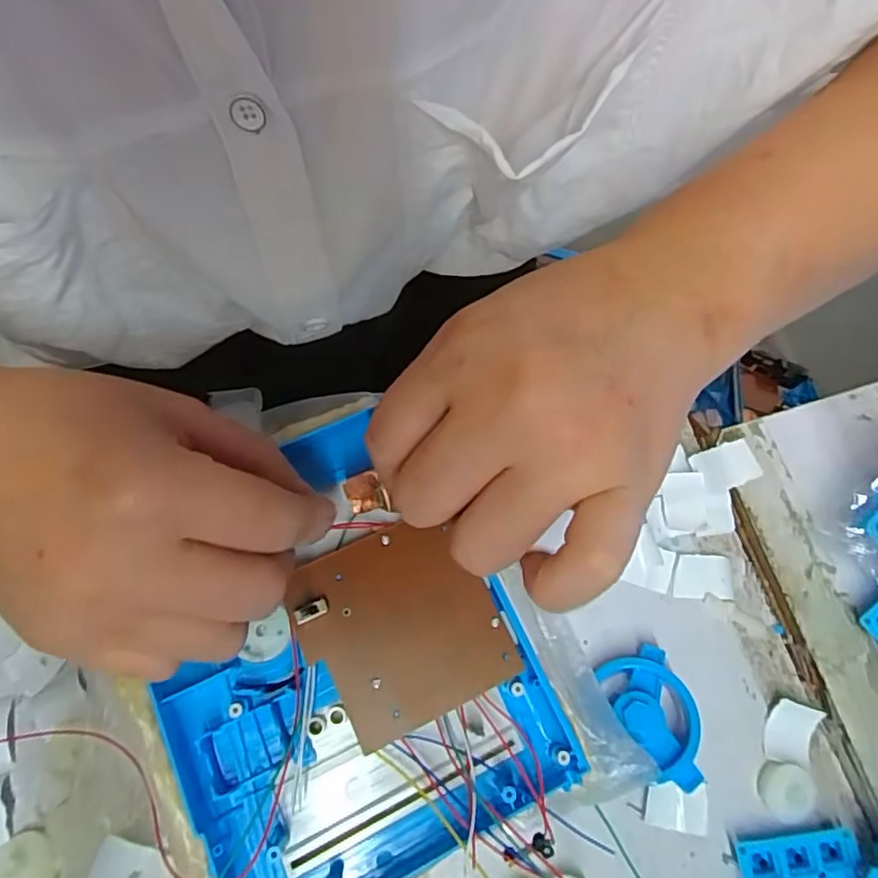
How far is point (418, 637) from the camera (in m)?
0.232
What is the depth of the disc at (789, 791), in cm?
26.2
